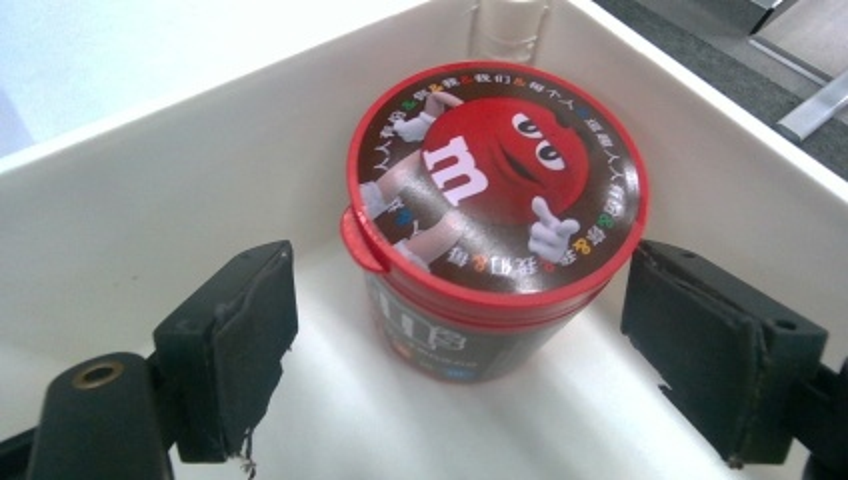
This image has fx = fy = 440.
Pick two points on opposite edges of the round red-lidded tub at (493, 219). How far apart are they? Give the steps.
Physical span ≈ 6.3 cm
Opposite edges: (374, 103), (580, 309)
Span in pixels = √((580 - 374)² + (309 - 103)²) = 291 px
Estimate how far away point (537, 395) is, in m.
0.140
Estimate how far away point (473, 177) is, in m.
0.088
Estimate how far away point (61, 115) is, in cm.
19.6
